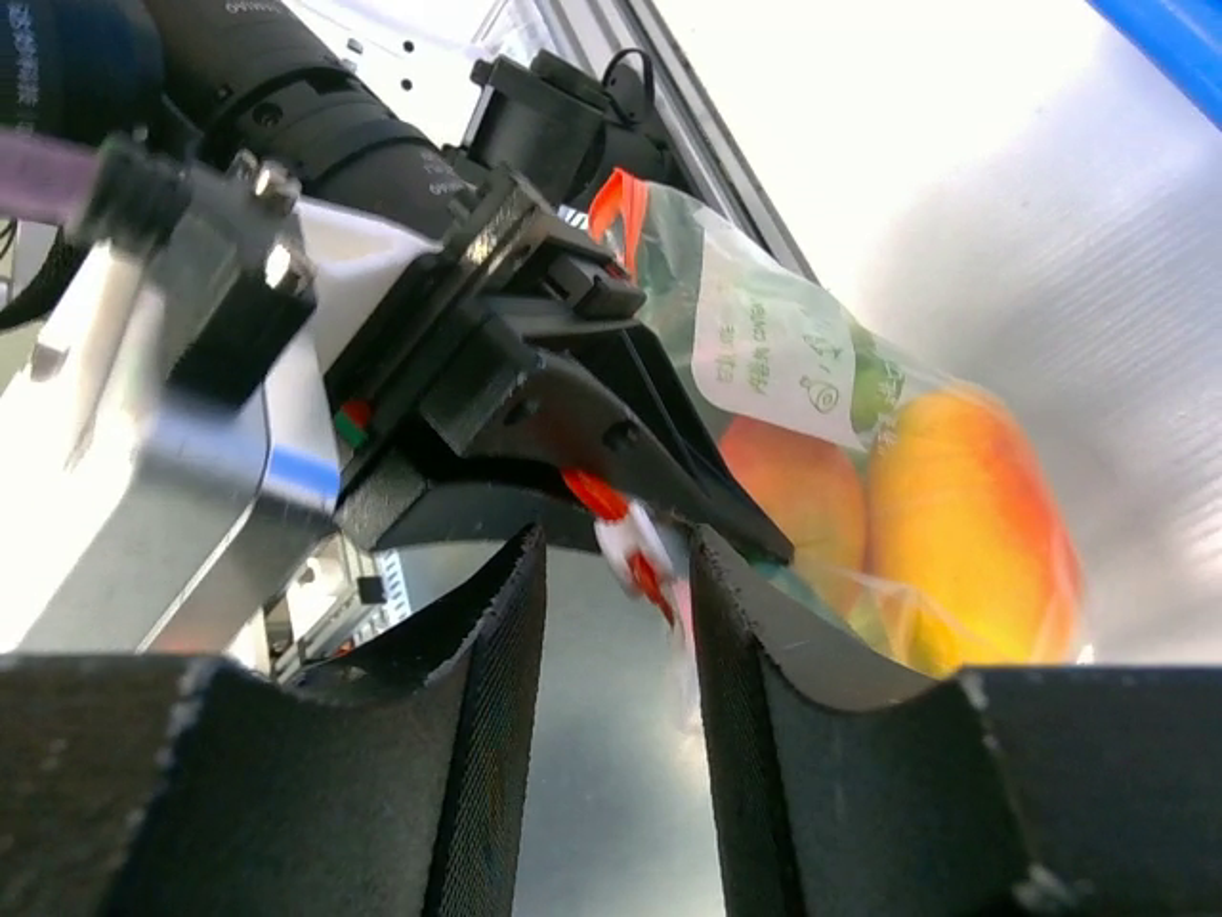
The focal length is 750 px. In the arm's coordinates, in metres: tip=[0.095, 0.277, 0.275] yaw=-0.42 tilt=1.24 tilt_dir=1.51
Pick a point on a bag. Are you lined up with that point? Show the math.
Bag: at (898, 476)
Spot straight below the gripper: (858, 567)
Offset right in the image ≈ 0.007 m
Offset up in the image ≈ 0.027 m
Image right, in the arm's axes = (cos(yaw), sin(yaw)) = (cos(-0.42), sin(-0.42)) = (0.913, -0.408)
Image up, in the arm's axes = (-sin(yaw), cos(yaw)) = (0.408, 0.913)
Move = offset right × image right + offset up × image up = 0.007 × (0.913, -0.408) + 0.027 × (0.408, 0.913) = (0.017, 0.022) m
Goal = tip + move = (0.095, 0.277) + (0.017, 0.022) = (0.112, 0.299) m
Distance to move = √(0.017² + 0.022²) = 0.028 m
Lined up (within 0.02 m)? 0.028 ≥ 0.02, so no
